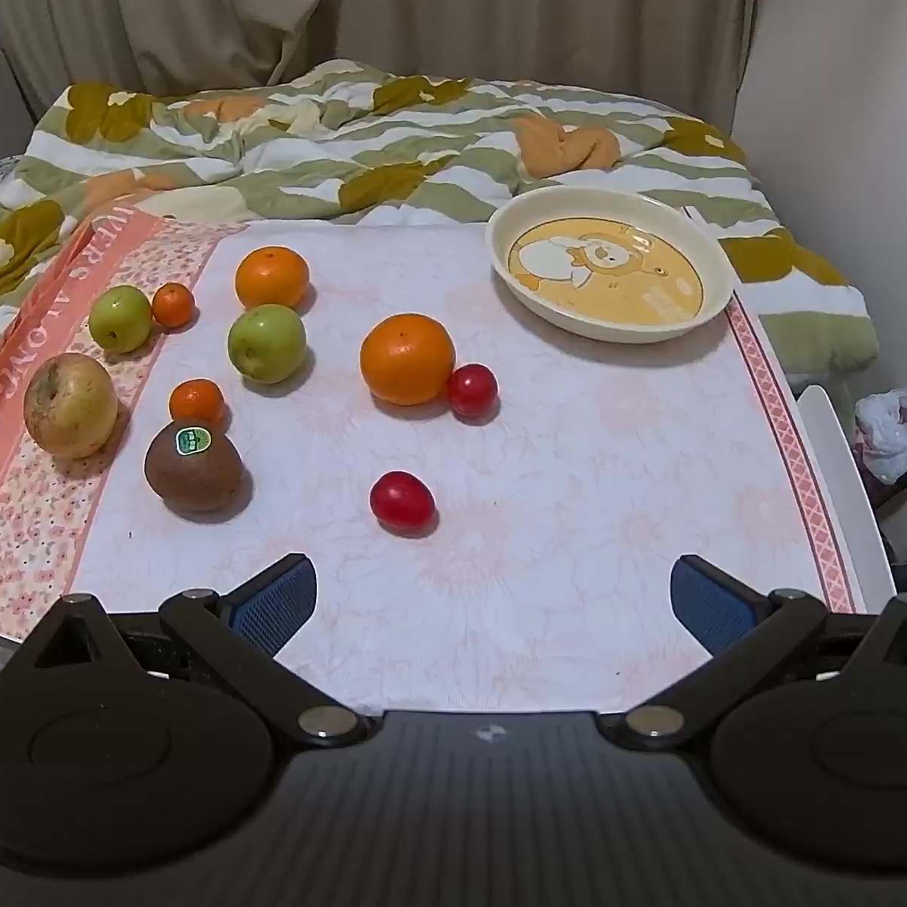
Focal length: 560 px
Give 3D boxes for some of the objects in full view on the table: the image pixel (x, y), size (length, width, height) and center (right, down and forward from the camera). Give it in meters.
brown avocado: [191, 465]; [0.059, 0.042, 0.042]; [-0.151, 0.014, 0.307] m
orange fruit: [407, 359]; [0.055, 0.044, 0.047]; [-0.029, -0.051, 0.346] m
green apple: [267, 344]; [0.051, 0.036, 0.049]; [-0.123, -0.066, 0.357] m

